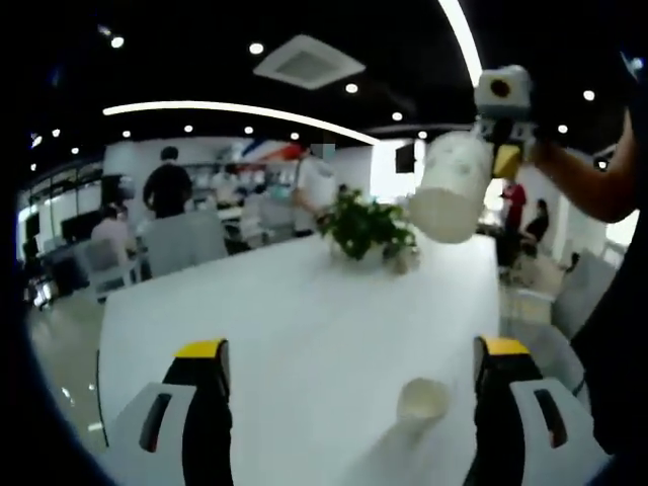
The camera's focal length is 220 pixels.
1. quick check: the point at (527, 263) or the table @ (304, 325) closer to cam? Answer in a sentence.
In the depth comparison of the point at (527, 263) and the table @ (304, 325), the closer one is the table @ (304, 325).
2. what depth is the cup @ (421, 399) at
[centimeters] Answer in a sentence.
The cup @ (421, 399) sits 21.8 cm from the camera.
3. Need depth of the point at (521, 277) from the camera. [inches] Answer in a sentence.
The point at (521, 277) appears at a camera distance of 89.9 in.
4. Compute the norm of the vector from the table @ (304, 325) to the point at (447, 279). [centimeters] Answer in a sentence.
The point at (447, 279) lies at a distance from the table @ (304, 325) of about 60.3 cm.
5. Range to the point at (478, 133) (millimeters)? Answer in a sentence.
The camera sees the point at (478, 133) at a depth of 197 mm.
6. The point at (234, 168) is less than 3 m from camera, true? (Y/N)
N
